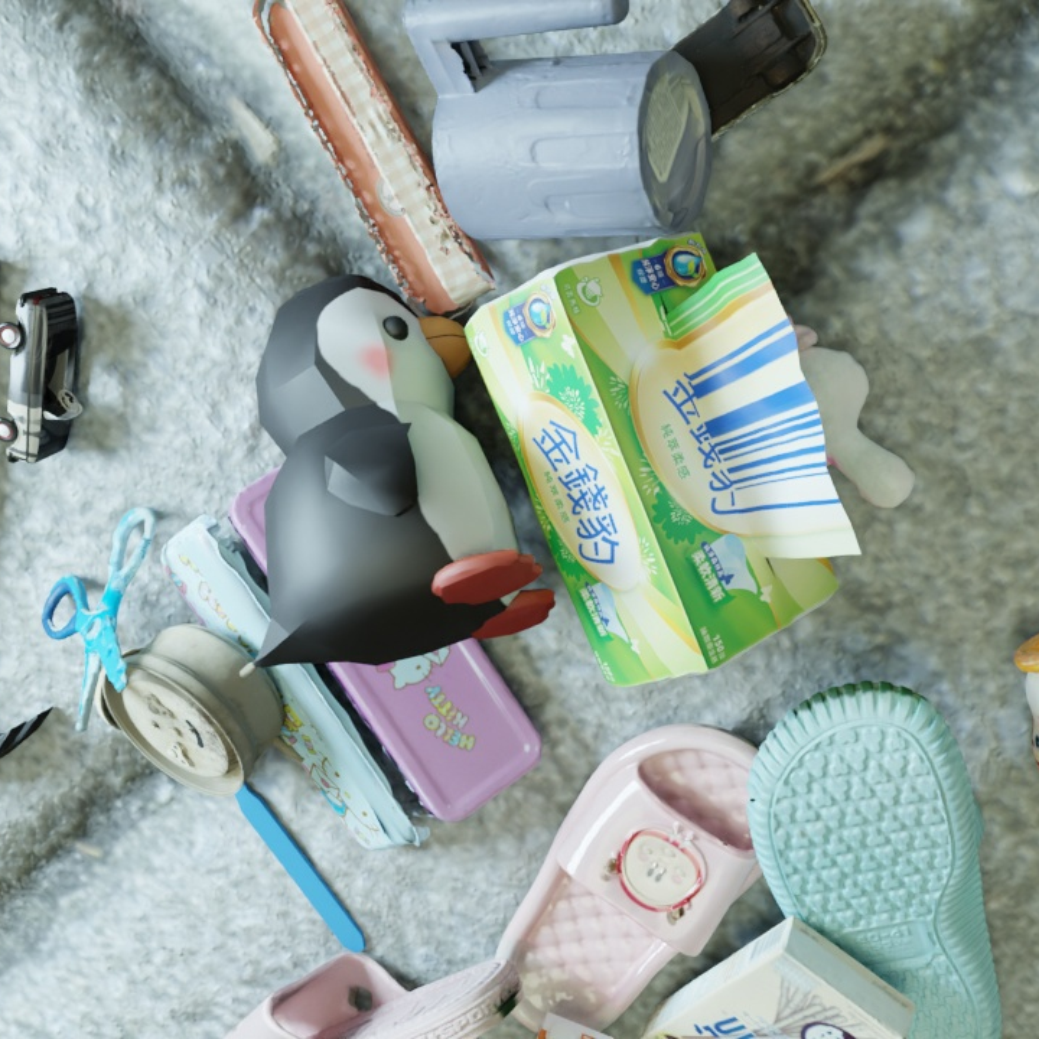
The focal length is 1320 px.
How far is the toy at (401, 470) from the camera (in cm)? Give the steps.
Edge pixels: (371, 279), (373, 666)
Real size parallel to the image plane ≈ 18.7 cm
Size in pixels = √((373 − 371)² + (666 − 279)²) = 387 px
Distance from the camera = focal length × real size / size in pixels = 1320 × 18.7 / 387 = 63.8 cm
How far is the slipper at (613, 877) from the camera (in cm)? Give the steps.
Edge pixels: (744, 740), (520, 1023)
Real size parallel to the image plane ≈ 19.8 cm
Size in pixels = √((744 − 520)² + (1023 − 740)²) = 361 px
Distance from the camera = focal length × real size / size in pixels = 1320 × 19.8 / 361 = 72.4 cm
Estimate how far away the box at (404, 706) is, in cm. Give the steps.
Edge pixels: (244, 488), (479, 808)
Real size parallel to the image plane ≈ 21.5 cm
Size in pixels = √((479 − 244)² + (808 − 488)²) = 397 px
Distance from the camera = focal length × real size / size in pixels = 1320 × 21.5 / 397 = 71.5 cm
